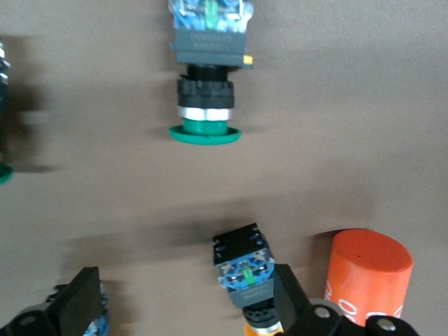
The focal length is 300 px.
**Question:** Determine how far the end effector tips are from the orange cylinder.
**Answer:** 10.4 cm

